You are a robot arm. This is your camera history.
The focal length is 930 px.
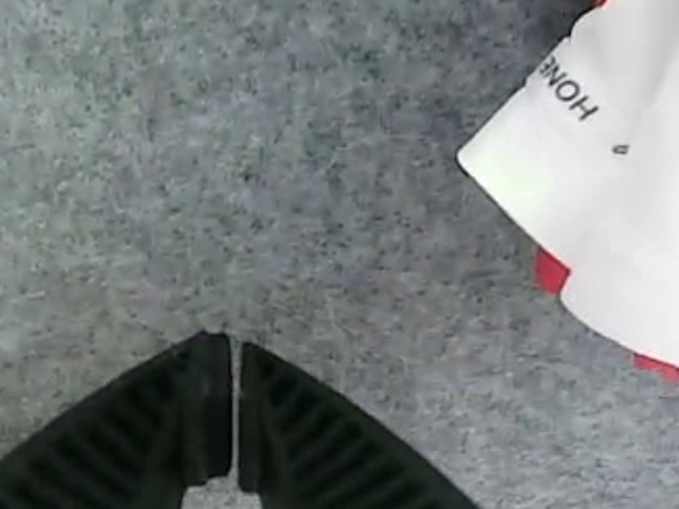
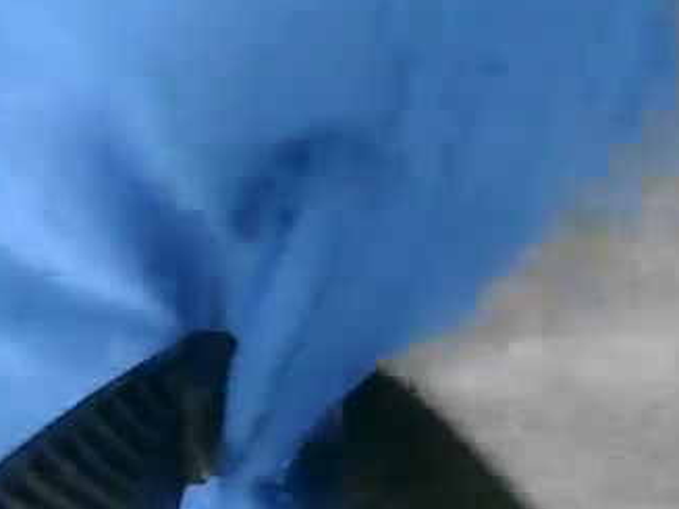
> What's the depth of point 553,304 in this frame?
113 millimetres
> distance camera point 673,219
104 millimetres
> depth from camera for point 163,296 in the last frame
118 millimetres
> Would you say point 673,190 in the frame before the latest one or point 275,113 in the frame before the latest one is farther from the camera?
point 275,113 in the frame before the latest one
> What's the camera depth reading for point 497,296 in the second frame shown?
111 millimetres
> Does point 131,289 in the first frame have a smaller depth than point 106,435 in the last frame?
no
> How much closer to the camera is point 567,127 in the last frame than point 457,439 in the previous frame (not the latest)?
159 millimetres
